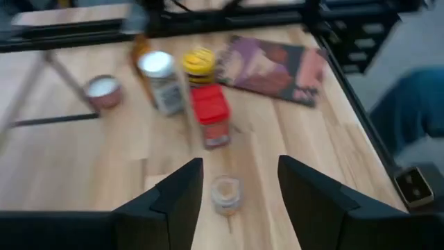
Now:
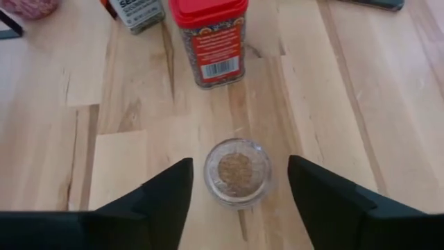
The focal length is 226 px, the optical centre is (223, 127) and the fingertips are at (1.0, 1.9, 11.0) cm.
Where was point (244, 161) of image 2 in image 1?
[230, 185]
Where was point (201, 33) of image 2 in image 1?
[208, 126]
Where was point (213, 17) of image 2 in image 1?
[214, 120]
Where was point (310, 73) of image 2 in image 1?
[267, 142]
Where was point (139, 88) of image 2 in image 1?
[170, 150]
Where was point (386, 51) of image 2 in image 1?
[308, 131]
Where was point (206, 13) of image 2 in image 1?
[211, 119]
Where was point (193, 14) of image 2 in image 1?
[205, 119]
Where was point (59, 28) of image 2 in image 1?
[120, 113]
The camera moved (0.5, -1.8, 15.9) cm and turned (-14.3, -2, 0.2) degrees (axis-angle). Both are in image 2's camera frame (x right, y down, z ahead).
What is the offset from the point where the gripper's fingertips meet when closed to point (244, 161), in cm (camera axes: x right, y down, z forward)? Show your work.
Same point in image 1: (230, 185)
Lens distortion: small
With the camera's turn undone = (230, 185) rotated by (14.3, 2, -0.2) degrees = (238, 127)
Shift in y = 127 - 161 = -34 px
Pixels from centre = 127 - 127 = 0 px
Depth = (focal length · move down - pixels from centre · move ahead) / shift = (226 · (-1.8) - 0 · 15.9) / (-34) = (-406.8 - 0) / (-34) = -406.8 / (-34) = 12.0 cm
Right of the camera = (x - centre x) · depth / focal length = (244 - 223) · 12.0 / 226 = 1.1 cm
Down from the camera = (y - centre y) · depth / focal length = (161 - 127) · 12.0 / 226 = 1.8 cm
From the fingertips = (right, down, depth) - fingertips = (1.1, 1.8, 12.0) - (1.0, 1.9, 11.0) = (0.1, -0.1, 1.0) cm
Between the fingers? maybe
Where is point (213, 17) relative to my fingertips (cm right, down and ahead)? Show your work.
Same point in image 1: (214, 120)
Lens distortion: small
With the camera's turn undone = (214, 120) rotated by (14.3, 2, -0.2) degrees = (222, 62)
Shift in y = 62 - 17 = 45 px
Pixels from centre = 62 - 127 = -65 px
Depth = (focal length · move down - pixels from centre · move ahead) / shift = (226 · (-1.8) - (-65) · 15.9) / 45 = (-406.8 - (-1033.5)) / 45 = 626.7 / 45 = 13.9 cm
Right of the camera = (x - centre x) · depth / focal length = (213 - 223) · 13.9 / 226 = -0.6 cm
Down from the camera = (y - centre y) · depth / focal length = (17 - 127) · 13.9 / 226 = -6.8 cm
From the fingertips = (right, down, depth) - fingertips = (-0.6, -6.8, 13.9) - (1.0, 1.9, 11.0) = (-1.6, -8.7, 2.9) cm
Between the fingers? no
